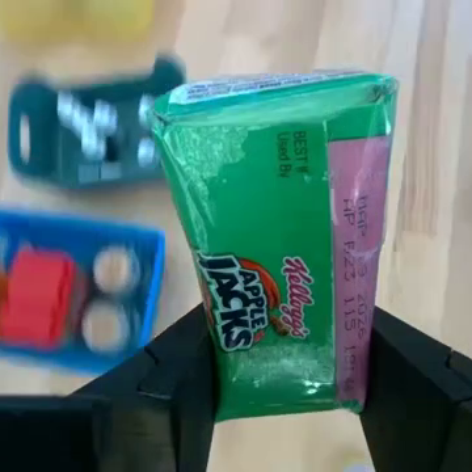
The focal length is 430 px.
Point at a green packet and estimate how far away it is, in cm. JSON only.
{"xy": [274, 139], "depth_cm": 6.9}
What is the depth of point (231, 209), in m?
0.073
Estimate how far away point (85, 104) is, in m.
0.397
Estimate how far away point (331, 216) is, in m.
0.072
